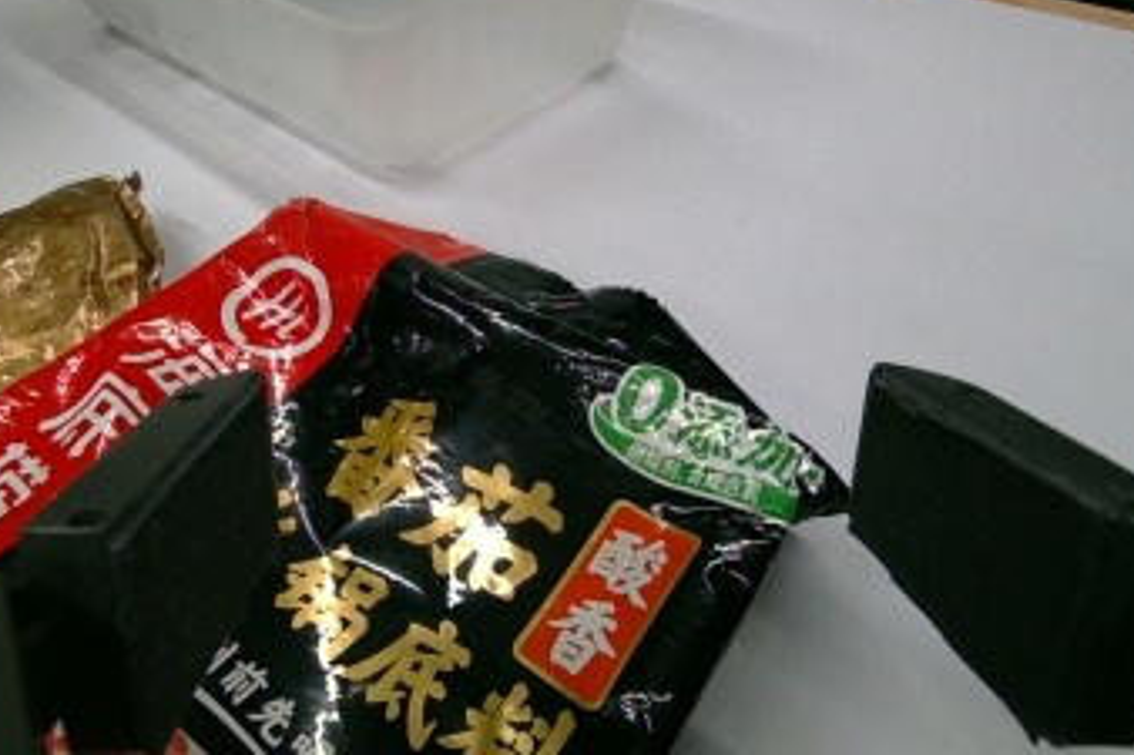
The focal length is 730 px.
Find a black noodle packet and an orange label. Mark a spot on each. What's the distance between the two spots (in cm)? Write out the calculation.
Black noodle packet: pixel (545, 491), depth ≈ 12.8 cm
Orange label: pixel (575, 645), depth ≈ 11.4 cm
Gap across the image ≈ 2.2 cm
Depth gap = 12.8 - 11.4 = 1.4 cm
Distance = √(gap across the image² + depth gap²) = √(2.2² + 1.4²) = 2.6 cm
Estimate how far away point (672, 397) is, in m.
0.133
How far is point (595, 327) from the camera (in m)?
0.154
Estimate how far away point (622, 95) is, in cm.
27.5
